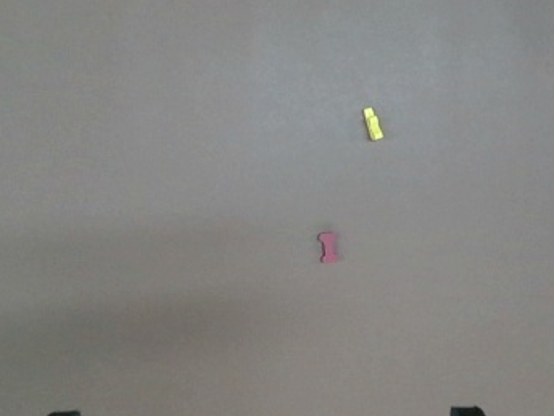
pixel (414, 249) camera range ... 66.5 cm
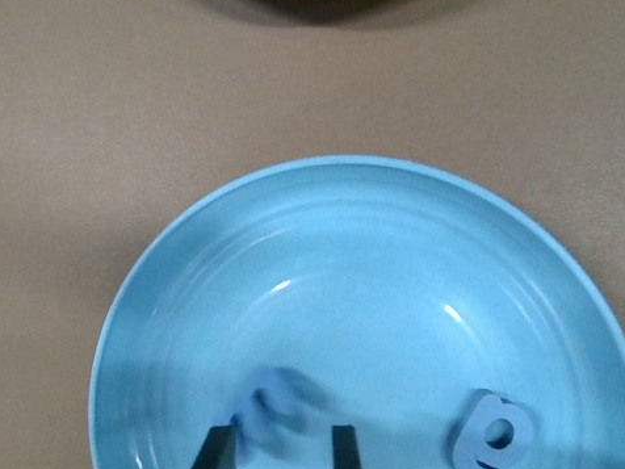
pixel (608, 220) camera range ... 18.1 cm
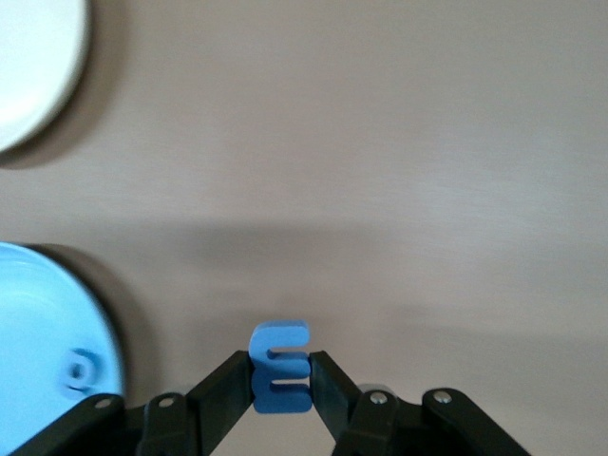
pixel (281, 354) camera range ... 14.4 cm
